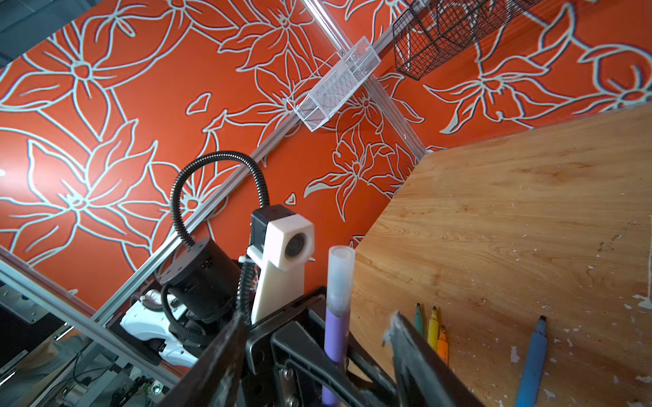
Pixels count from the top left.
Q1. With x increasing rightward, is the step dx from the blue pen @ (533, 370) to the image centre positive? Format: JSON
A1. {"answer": "no"}

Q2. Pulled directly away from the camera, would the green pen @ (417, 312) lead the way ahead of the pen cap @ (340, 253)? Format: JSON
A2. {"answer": "yes"}

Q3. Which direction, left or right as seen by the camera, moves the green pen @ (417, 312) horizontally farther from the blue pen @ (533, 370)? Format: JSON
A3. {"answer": "left"}

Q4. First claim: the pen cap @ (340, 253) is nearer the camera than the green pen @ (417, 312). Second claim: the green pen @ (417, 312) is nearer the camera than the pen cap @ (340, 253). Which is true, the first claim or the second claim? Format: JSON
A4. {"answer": "the first claim"}

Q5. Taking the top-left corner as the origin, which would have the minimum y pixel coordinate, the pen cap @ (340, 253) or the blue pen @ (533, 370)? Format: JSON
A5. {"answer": "the pen cap"}

